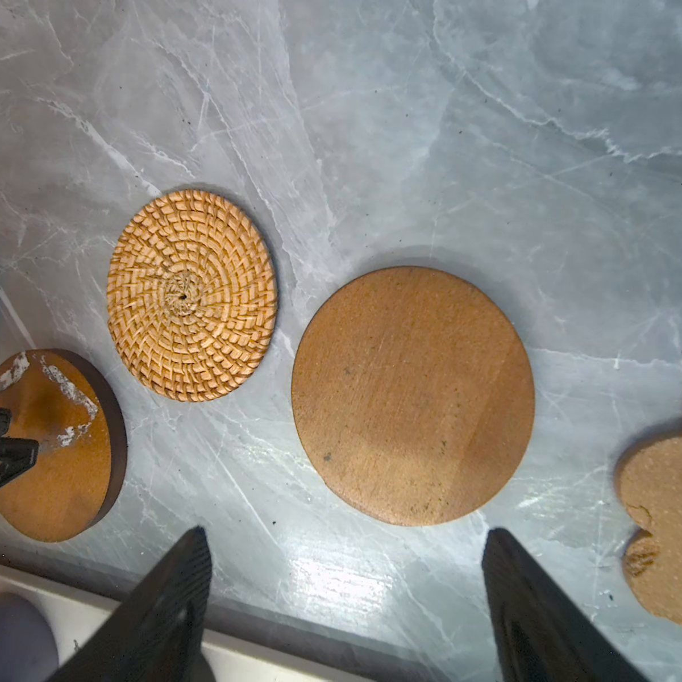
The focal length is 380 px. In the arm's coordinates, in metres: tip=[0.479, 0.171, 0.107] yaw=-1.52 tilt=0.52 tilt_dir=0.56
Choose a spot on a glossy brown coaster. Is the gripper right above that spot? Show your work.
Glossy brown coaster: pixel (412, 391)
Where the gripper would land: (404, 450)
Gap right in the picture ≈ 0.004 m
Gap up in the picture ≈ 0.026 m
Picture right, in the arm's axes = (cos(yaw), sin(yaw)) = (cos(-1.52), sin(-1.52)) = (0.051, -0.999)
Picture up, in the arm's axes = (-sin(yaw), cos(yaw)) = (0.999, 0.051)
Move = gap right × picture right + gap up × picture up = 0.004 × (0.051, -0.999) + 0.026 × (0.999, 0.051) = (0.026, -0.003) m
Target = tip + move = (0.479, 0.171) + (0.026, -0.003) = (0.505, 0.168) m
Length of the move = √(0.026² + (-0.003)²) = 0.026 m
Lined up (within 0.02 m)? 0.026 ≥ 0.02, so no
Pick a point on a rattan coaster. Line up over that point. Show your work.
Rattan coaster: pixel (192, 294)
Where the gripper would land: (404, 450)
Gap right in the picture ≈ -0.115 m
Gap up in the picture ≈ 0.068 m
Picture right, in the arm's axes = (cos(yaw), sin(yaw)) = (cos(-1.52), sin(-1.52)) = (0.051, -0.999)
Picture up, in the arm's axes = (-sin(yaw), cos(yaw)) = (0.999, 0.051)
Move = gap right × picture right + gap up × picture up = -0.115 × (0.051, -0.999) + 0.068 × (0.999, 0.051) = (0.062, 0.118) m
Target = tip + move = (0.479, 0.171) + (0.062, 0.118) = (0.541, 0.289) m
Length of the move = √(0.062² + 0.118²) = 0.133 m
Already lined up (within 0.02 m)? 0.133 ≥ 0.02, so no
